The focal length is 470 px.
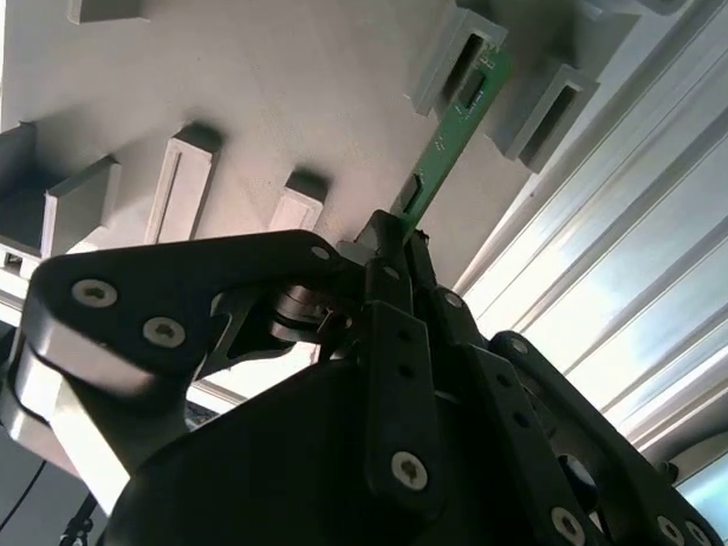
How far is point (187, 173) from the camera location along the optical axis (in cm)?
18.9

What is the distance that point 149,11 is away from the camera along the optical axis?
16.5 cm

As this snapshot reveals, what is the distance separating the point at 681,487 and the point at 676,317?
98 millimetres

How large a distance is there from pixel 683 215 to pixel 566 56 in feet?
0.306

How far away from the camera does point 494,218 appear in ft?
0.668

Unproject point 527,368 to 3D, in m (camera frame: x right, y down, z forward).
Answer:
(0.041, 0.024, 0.117)

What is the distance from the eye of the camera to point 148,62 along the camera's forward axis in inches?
6.86

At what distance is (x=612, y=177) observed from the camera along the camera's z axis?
198 mm

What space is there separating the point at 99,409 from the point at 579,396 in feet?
0.334

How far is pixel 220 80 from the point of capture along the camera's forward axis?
17.7 cm

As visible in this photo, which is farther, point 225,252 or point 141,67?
point 141,67

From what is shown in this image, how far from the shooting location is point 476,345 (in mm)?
115

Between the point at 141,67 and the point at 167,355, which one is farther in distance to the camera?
the point at 141,67

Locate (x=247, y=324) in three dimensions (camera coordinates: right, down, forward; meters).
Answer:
(-0.027, 0.012, 0.108)

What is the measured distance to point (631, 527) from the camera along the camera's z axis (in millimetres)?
86

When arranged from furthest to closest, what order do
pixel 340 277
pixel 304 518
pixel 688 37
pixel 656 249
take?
1. pixel 656 249
2. pixel 688 37
3. pixel 340 277
4. pixel 304 518

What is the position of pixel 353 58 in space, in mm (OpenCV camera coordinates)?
(-4, -79, 171)

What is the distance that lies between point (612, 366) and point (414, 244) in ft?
0.543

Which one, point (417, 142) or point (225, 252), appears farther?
point (417, 142)

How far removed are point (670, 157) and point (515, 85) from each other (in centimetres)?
7.6

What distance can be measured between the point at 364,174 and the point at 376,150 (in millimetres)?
11

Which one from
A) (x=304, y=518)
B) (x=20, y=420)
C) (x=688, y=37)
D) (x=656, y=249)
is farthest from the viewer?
(x=656, y=249)

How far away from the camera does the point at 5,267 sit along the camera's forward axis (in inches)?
9.37
